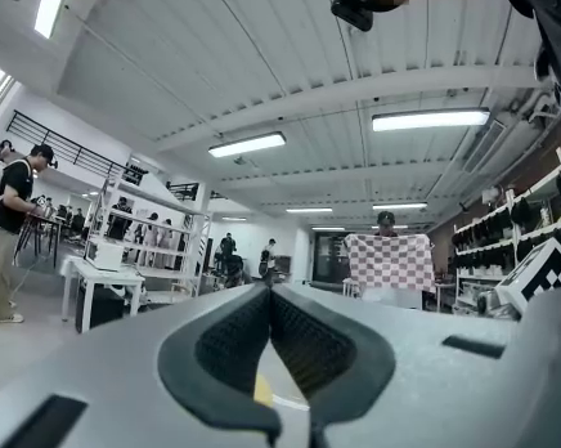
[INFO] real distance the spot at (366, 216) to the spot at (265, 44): 489 cm
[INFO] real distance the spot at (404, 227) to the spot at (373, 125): 507 cm
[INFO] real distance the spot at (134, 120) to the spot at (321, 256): 567 cm
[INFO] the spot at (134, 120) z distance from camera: 234 cm
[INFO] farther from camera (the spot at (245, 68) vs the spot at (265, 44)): The spot at (245, 68)
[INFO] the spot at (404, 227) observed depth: 566 cm
